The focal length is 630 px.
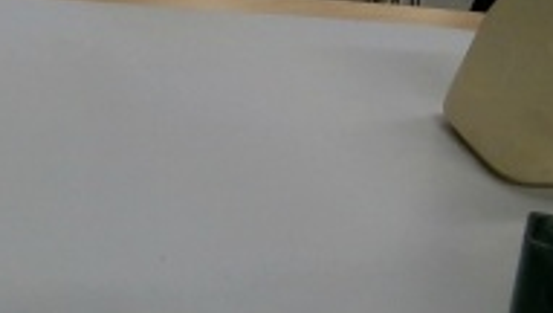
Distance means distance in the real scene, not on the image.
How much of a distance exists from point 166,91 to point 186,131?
4.1cm

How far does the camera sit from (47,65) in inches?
13.39

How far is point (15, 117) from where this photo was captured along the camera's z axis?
292 millimetres

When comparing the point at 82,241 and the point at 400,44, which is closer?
the point at 82,241

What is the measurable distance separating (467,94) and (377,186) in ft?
0.297

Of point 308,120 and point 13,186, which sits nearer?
point 13,186

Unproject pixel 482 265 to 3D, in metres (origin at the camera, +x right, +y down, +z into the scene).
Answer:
(0.091, 0.050, 0.303)

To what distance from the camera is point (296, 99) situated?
1.266ft

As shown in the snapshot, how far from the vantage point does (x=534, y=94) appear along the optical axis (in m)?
0.345

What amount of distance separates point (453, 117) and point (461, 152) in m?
0.021

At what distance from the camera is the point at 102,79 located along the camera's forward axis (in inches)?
13.51

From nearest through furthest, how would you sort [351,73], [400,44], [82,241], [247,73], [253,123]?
1. [82,241]
2. [253,123]
3. [247,73]
4. [351,73]
5. [400,44]

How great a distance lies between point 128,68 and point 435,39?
0.902ft

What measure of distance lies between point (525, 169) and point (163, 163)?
193 mm

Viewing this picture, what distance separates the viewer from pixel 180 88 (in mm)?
359

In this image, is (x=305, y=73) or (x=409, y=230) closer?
(x=409, y=230)

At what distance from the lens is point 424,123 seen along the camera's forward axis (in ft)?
1.326

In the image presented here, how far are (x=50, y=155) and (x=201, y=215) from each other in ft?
0.246

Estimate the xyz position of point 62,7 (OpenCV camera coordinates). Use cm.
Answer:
(-14.1, -9.8, 40.3)

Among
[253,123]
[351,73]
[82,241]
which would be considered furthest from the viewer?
[351,73]

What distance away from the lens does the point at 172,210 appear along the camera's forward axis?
0.270 m

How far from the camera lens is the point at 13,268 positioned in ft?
0.707

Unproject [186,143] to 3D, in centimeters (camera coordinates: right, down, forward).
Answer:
(-4.6, -0.6, 31.5)
